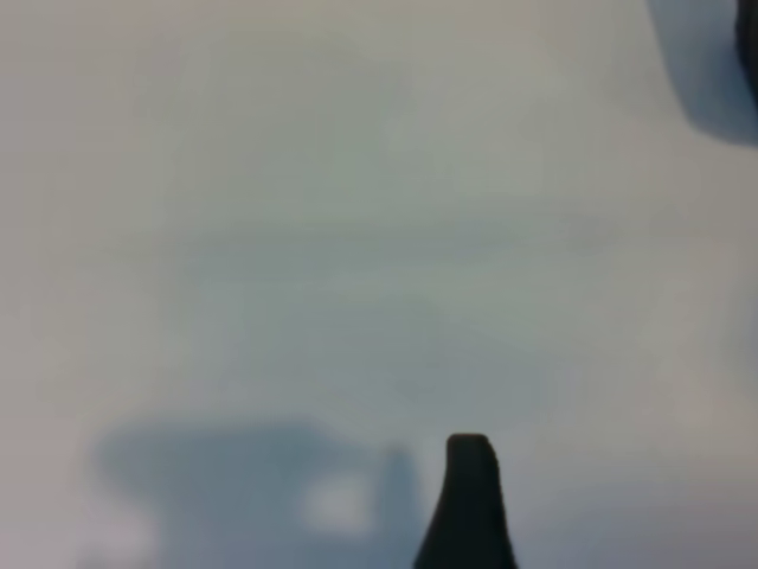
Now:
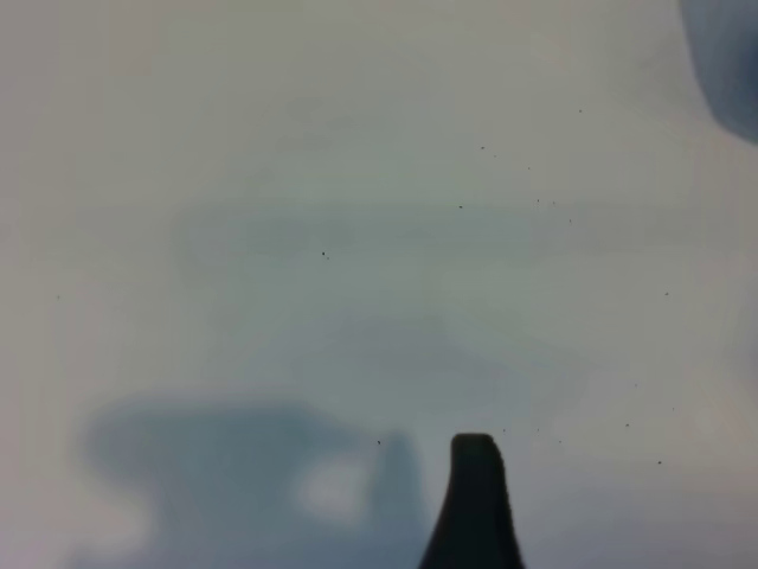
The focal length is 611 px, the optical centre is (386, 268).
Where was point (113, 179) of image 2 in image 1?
[111, 216]
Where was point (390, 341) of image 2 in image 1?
[385, 355]
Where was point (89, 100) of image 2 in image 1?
[85, 141]
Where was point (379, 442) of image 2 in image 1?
[379, 454]
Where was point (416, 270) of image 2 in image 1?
[407, 285]
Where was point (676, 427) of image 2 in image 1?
[667, 422]
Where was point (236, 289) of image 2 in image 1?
[234, 314]
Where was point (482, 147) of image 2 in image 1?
[464, 163]
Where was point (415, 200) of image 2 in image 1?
[402, 218]
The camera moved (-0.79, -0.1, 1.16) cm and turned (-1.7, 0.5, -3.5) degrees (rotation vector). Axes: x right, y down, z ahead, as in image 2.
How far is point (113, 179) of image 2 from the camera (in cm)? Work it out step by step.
Same point in image 1: (111, 216)
Lens distortion: small
With the camera's turn undone = (111, 216) rotated by (1.7, -0.5, 3.5) degrees = (108, 180)
Shift in x = 108 - 113 = -5 px, too small to triangulate
Estimated depth ~ 34.6 cm
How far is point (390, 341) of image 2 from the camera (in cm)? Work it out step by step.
Same point in image 1: (385, 355)
Lens distortion: small
With the camera's turn undone = (385, 355) rotated by (1.7, -0.5, 3.5) degrees = (375, 336)
Shift in x = 375 - 390 = -15 px
Pixels from centre = 375 - 386 = -11 px
Depth = (focal length * move right - pixels from centre * move ahead) / shift = (611 * (-0.79) - (-11) * 1.16) / (-15) = (-482.69 - (-12.76)) / (-15) = -469.93 / (-15) = 31.3 cm
